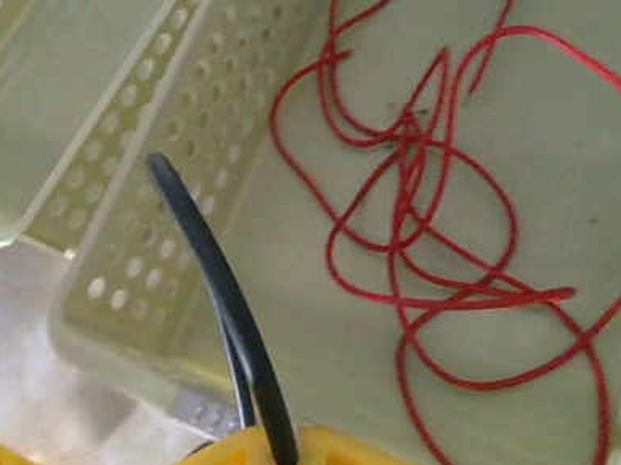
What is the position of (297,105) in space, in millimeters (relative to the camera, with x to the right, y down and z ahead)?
(-7, -68, 336)

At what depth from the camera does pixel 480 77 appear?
1.016ft

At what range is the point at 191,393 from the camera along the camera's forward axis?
0.21m

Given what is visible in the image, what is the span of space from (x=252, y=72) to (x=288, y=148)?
1.69 inches

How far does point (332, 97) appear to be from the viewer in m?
0.33

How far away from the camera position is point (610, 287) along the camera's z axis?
26.2 cm

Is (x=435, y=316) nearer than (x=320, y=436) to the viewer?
No

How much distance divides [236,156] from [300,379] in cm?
11.4

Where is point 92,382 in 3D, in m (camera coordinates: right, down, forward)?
(-0.110, 0.076, 0.314)

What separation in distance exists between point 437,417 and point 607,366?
69 millimetres

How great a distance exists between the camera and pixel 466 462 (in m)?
0.25

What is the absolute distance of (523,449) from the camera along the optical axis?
0.818 ft

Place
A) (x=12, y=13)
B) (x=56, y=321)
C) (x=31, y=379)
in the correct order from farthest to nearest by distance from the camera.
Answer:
1. (x=12, y=13)
2. (x=31, y=379)
3. (x=56, y=321)

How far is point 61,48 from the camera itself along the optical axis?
407mm

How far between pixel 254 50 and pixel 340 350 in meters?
0.15

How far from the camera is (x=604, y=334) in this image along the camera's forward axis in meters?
0.26

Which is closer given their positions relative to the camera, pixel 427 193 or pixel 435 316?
pixel 435 316

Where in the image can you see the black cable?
(247,363)

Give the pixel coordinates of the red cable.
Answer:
(470, 236)
